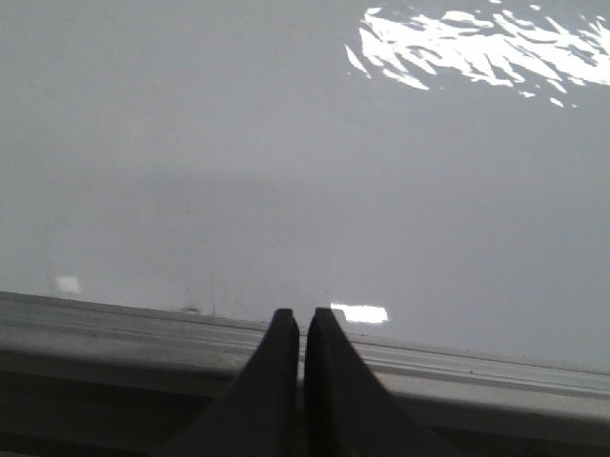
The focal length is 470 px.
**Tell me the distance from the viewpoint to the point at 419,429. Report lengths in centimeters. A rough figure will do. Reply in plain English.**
The point at 419,429 has a depth from the camera of 7cm.

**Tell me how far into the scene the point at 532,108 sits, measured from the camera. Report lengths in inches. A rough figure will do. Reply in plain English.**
From the lens, the point at 532,108 is about 7in away.

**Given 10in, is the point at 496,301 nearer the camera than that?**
Yes.

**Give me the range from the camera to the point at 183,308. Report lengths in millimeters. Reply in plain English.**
The distance from the camera to the point at 183,308 is 175mm.

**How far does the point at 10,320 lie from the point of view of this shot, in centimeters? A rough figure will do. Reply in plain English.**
The depth of the point at 10,320 is 16cm.

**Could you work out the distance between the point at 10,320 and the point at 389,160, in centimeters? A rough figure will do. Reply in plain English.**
The point at 389,160 lies at a distance from the point at 10,320 of about 15cm.

